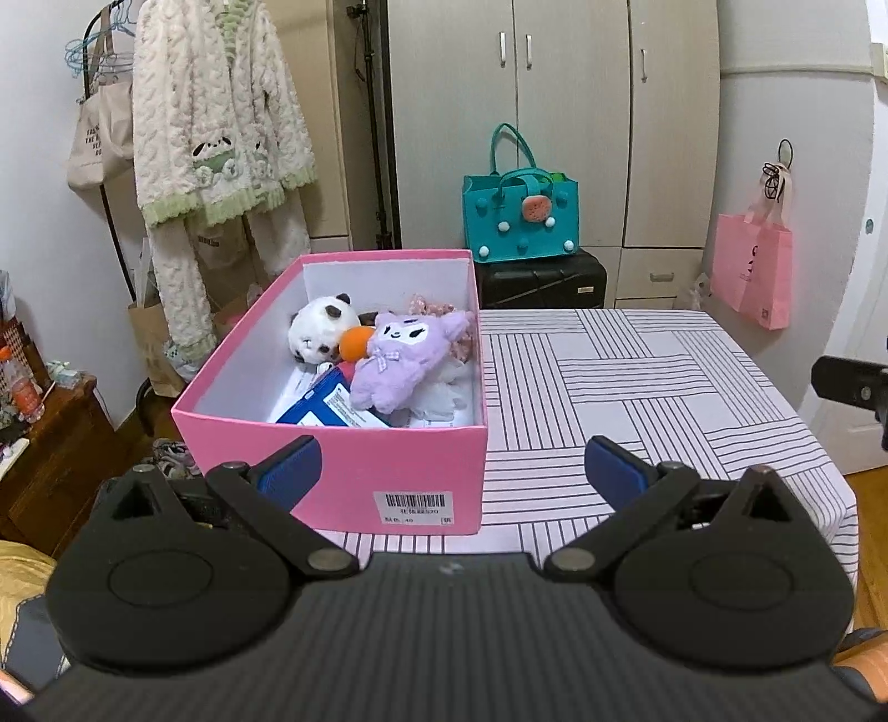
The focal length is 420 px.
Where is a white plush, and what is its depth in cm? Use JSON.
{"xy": [322, 322], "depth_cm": 39.4}
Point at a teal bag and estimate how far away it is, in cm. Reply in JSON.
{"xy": [525, 211], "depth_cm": 91.9}
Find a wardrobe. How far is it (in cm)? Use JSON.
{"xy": [609, 89], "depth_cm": 93.1}
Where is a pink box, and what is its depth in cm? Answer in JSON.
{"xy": [238, 392], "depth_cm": 30.5}
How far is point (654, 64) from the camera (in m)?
0.877
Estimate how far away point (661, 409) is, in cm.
36.7
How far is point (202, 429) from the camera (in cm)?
21.9
